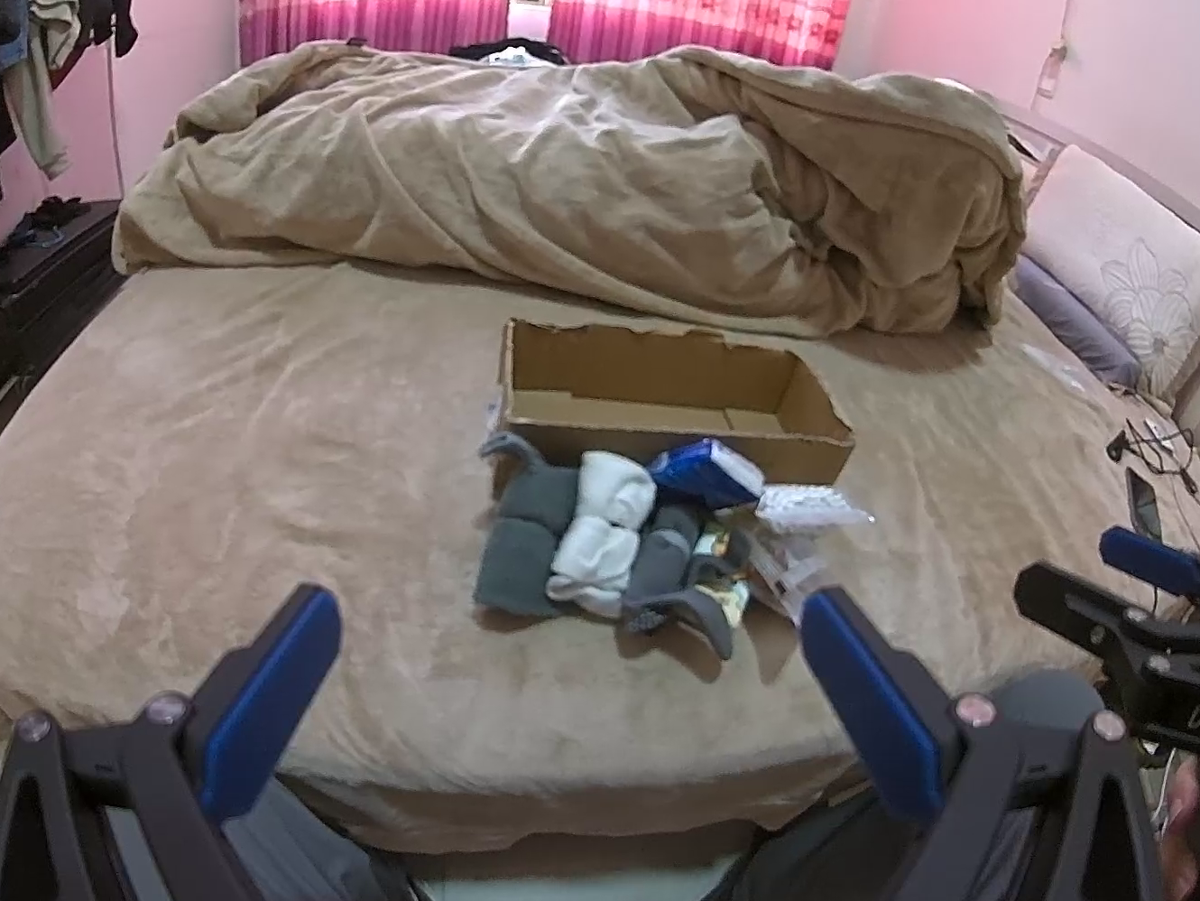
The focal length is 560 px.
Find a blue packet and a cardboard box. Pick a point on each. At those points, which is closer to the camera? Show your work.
Blue packet: pixel (708, 470), depth ≈ 32.3 cm
Cardboard box: pixel (633, 394), depth ≈ 46.8 cm
Compare the depths: 32.3 < 46.8
Closer: blue packet
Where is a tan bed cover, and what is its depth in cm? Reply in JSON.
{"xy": [237, 434], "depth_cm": 38.1}
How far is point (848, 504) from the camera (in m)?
0.33
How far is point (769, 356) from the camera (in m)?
0.45
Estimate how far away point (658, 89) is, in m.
0.66
